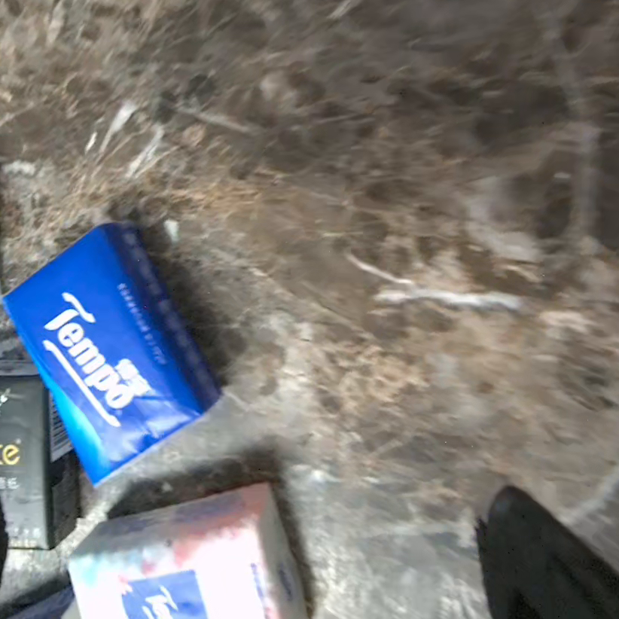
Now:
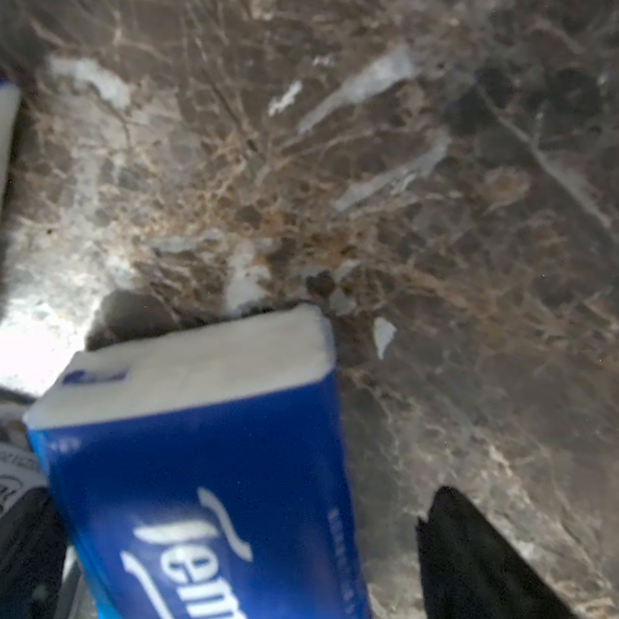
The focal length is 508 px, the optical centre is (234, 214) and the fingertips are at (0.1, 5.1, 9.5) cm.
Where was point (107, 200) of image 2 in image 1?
[37, 215]
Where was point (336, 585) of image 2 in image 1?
[134, 321]
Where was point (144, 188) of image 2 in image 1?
[50, 203]
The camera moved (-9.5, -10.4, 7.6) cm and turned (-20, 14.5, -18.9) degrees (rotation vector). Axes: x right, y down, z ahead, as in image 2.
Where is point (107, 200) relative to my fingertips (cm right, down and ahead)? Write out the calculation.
Same point in image 1: (37, 215)
Lens distortion: small
With the camera's turn undone = (37, 215) rotated by (20, -14.5, 18.9) degrees = (-111, -90)
Parallax in y = -90 - 200 = -290 px
Pixels from centre = -90 - 214 = -304 px
Depth = (focal length * move down - pixels from centre * move ahead) / parallax = (508 * (-10.4) - (-304) * 7.6) / (-290) = (-5283.2 - (-2310.4)) / (-290) = -2972.8 / (-290) = 10.3 cm
Right of the camera = (x - centre x) * depth / focal length = (107 - 234) * 10.3 / 508 = -2.6 cm
Down from the camera = (y - centre y) * depth / focal length = (200 - 214) * 10.3 / 508 = -0.3 cm
Offset = (right, down, depth) - fingertips = (-2.6, -0.3, 10.3) - (0.1, 5.1, 9.5) = (-2.7, -5.4, 0.8) cm
Between the fingers? no
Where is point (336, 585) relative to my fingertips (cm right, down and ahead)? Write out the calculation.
Same point in image 1: (134, 321)
Lens distortion: small
With the camera's turn undone = (134, 321) rotated by (20, -14.5, 18.9) degrees = (-11, 81)
Parallax in y = 81 - 585 = -504 px
Pixels from centre = 81 - 214 = -133 px
Depth = (focal length * move down - pixels from centre * move ahead) / parallax = (508 * (-10.4) - (-133) * 7.6) / (-504) = (-5283.2 - (-1010.8)) / (-504) = -4272.4 / (-504) = 8.5 cm
Right of the camera ~ 1.7 cm
Down from the camera ~ 5.8 cm
Offset = (right, down, depth) - fingertips = (1.7, 5.8, 8.5) - (0.1, 5.1, 9.5) = (1.6, 0.7, -1.0) cm
Between the fingers? yes
